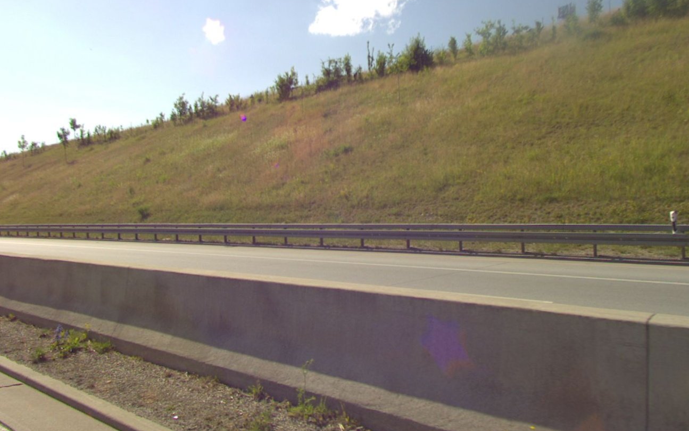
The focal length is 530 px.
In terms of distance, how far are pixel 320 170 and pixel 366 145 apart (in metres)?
3.69

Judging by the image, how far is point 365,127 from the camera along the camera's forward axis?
36.7 metres

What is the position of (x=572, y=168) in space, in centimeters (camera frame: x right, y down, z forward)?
(869, -177, 2106)

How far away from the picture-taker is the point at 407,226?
2160cm

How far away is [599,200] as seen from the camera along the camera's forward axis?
18671 mm

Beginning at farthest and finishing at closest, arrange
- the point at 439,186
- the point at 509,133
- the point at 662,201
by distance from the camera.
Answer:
the point at 509,133 → the point at 439,186 → the point at 662,201

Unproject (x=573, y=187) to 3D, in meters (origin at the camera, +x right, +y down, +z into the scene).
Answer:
(8.18, -0.97, 19.68)

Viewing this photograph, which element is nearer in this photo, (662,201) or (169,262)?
(169,262)

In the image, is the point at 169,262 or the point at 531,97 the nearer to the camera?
the point at 169,262

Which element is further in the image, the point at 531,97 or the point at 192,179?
the point at 192,179

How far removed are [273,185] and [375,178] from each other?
23.0 ft

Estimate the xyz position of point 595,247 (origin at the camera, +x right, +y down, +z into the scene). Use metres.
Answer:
(7.23, 0.90, 15.99)

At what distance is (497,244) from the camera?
17795 millimetres

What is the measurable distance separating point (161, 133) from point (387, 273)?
6539cm

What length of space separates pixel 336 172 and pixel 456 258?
14.8 m

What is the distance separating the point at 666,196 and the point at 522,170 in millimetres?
5611

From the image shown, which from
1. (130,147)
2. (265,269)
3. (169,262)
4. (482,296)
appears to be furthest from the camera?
(130,147)

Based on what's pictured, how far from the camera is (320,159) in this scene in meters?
33.7

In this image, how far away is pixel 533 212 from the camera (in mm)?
19398

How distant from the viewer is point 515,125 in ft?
89.9

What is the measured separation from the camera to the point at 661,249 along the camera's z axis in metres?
14.9

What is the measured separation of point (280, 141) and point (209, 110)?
3124 cm

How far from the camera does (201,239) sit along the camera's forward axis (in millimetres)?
26564
